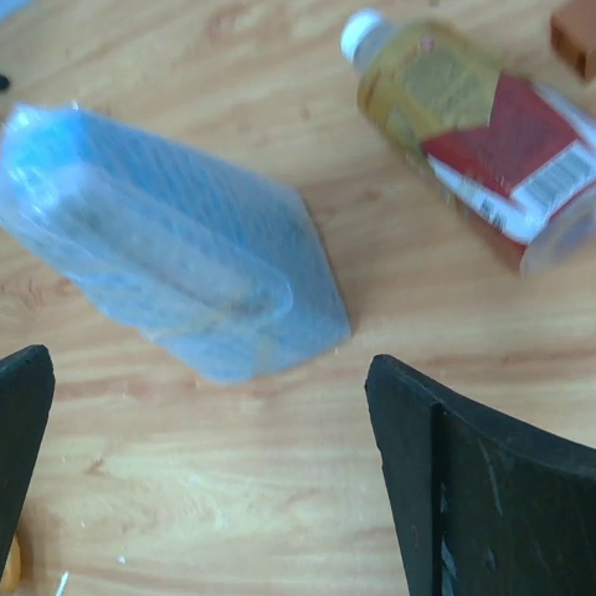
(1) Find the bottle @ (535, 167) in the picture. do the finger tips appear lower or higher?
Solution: lower
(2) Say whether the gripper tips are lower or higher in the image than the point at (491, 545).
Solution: higher
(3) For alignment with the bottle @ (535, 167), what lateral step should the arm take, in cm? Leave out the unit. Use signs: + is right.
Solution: 14.0
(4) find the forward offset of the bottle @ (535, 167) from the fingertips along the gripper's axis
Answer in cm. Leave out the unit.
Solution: 11.1
